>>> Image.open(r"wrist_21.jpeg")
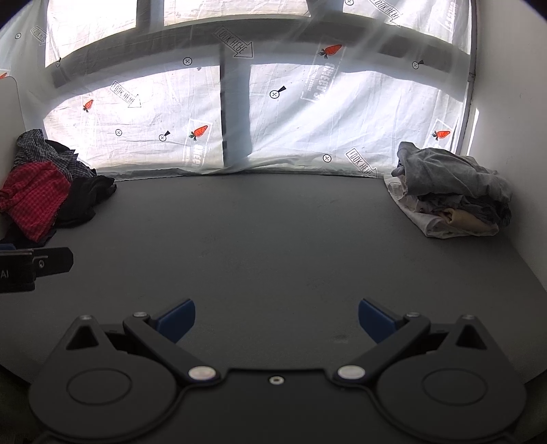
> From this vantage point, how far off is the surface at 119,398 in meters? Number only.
0.040
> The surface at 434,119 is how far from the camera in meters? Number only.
0.697
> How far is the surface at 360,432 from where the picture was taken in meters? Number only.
0.037
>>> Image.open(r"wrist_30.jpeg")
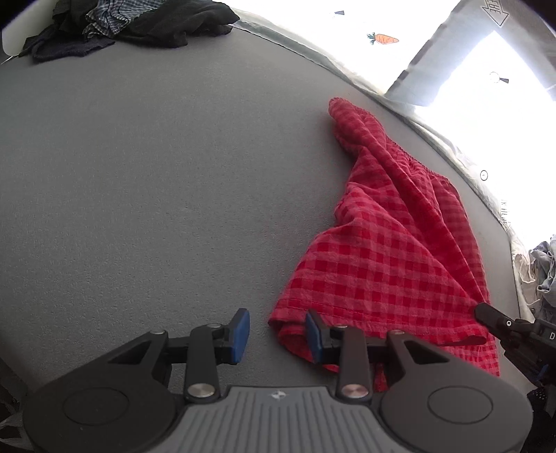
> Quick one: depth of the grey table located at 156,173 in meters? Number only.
0.206
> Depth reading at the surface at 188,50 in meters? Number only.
0.336
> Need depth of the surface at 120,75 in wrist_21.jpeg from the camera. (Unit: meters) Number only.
0.595
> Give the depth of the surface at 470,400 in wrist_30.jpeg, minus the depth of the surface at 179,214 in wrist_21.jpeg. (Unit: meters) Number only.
-0.563
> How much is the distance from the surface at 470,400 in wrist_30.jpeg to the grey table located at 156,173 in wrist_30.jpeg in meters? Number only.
0.251
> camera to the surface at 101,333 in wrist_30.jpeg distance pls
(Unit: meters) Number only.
0.137
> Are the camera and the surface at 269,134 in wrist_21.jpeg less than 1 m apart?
yes
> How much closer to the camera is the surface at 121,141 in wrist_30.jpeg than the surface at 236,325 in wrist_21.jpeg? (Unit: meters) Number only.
0.152
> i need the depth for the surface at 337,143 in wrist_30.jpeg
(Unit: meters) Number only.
0.337
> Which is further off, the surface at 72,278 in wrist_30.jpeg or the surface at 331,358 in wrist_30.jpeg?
surface at 72,278 in wrist_30.jpeg
